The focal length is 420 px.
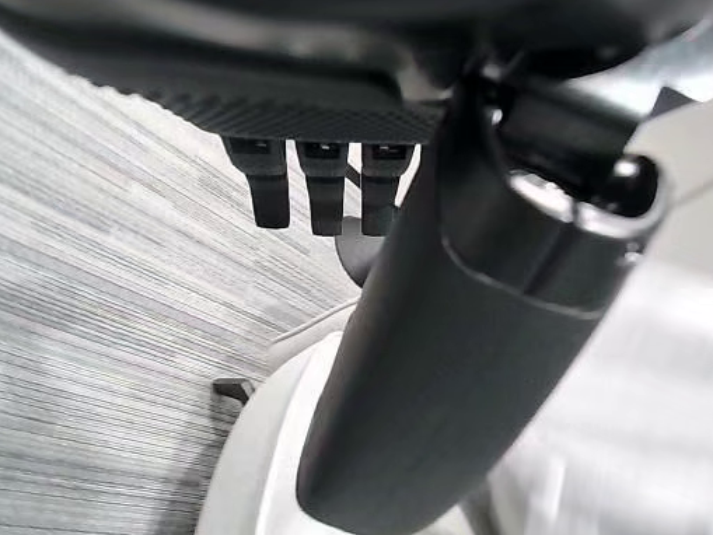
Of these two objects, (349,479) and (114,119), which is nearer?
(349,479)

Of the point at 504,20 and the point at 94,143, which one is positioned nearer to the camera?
the point at 504,20

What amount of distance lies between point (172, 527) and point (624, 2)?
76.6cm

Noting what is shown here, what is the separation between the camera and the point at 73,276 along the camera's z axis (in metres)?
0.627

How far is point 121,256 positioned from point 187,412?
10.66 inches

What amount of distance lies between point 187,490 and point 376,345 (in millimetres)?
715

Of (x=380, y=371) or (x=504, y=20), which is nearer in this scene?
(x=504, y=20)

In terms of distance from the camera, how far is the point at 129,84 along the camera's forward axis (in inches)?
2.36

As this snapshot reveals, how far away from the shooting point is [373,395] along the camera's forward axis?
77mm

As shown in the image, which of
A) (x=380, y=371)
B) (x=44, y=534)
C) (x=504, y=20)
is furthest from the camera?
(x=44, y=534)

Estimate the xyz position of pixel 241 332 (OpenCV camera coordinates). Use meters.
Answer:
(-0.220, 0.126, 0.815)

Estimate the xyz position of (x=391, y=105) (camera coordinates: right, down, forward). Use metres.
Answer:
(0.005, -0.023, 0.061)

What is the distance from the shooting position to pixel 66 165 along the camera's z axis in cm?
66.4

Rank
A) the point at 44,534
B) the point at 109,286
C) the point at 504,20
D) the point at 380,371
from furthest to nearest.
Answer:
the point at 109,286
the point at 44,534
the point at 380,371
the point at 504,20

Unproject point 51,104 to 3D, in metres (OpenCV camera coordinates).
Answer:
(-0.471, -0.251, 0.674)

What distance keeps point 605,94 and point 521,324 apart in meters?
0.031

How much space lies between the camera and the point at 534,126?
54 millimetres

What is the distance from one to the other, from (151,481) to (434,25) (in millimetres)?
730

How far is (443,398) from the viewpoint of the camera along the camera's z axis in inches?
2.82

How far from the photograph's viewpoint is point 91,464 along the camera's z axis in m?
0.574

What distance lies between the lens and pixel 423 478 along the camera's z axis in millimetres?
84

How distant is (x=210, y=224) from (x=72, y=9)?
2.714 ft

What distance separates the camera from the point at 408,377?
7.2cm
